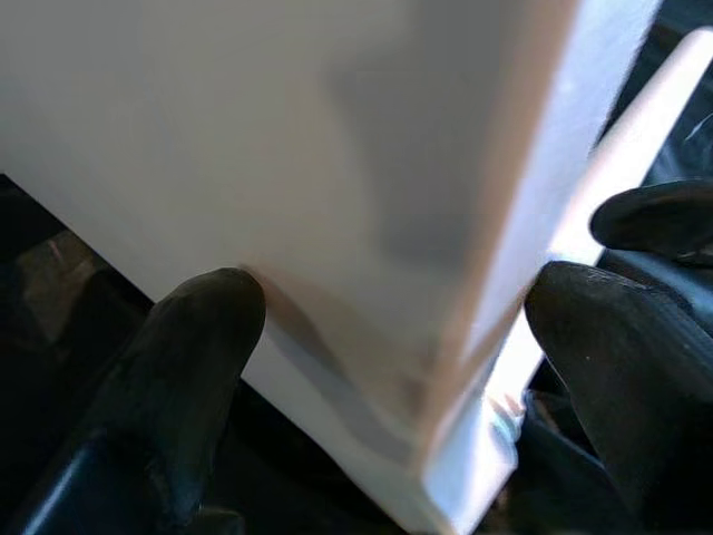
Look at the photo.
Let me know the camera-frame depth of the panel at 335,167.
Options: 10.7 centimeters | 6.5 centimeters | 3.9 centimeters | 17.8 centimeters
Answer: 6.5 centimeters
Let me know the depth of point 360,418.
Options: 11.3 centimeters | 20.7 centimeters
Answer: 11.3 centimeters
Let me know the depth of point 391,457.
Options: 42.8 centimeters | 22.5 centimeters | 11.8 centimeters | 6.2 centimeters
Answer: 11.8 centimeters
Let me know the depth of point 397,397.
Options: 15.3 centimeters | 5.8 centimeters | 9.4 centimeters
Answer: 9.4 centimeters
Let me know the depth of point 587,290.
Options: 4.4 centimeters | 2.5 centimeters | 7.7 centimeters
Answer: 7.7 centimeters
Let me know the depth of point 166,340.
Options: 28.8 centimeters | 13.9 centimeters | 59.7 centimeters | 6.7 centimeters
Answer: 6.7 centimeters
